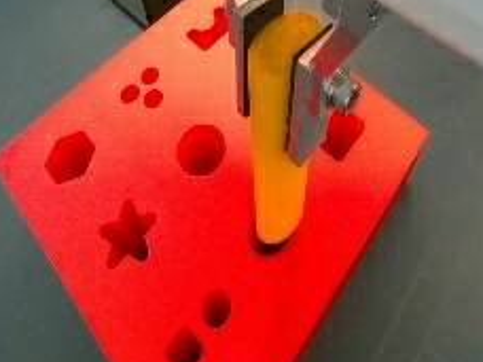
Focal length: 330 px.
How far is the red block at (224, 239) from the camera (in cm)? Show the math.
True size ≈ 23.3 cm
Endpoints: (42, 119), (328, 308)
Size in pixels = sqrt((328 - 42)^2 + (308 - 119)^2) = 343 px
Depth = focal length * true size / size in pixels = 330 * 23.3 / 343 = 22.4 cm
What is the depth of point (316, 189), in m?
0.223
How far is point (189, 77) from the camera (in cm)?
26.7
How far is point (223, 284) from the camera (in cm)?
19.8
